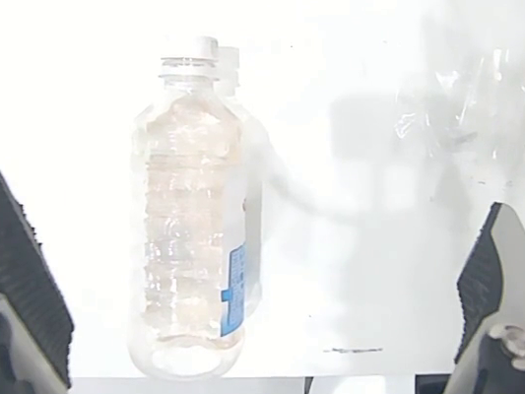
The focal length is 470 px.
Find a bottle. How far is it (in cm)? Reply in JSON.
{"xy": [185, 146], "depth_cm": 23.8}
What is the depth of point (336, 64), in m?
0.27
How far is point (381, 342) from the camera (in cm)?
29.9
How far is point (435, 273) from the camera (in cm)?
28.6
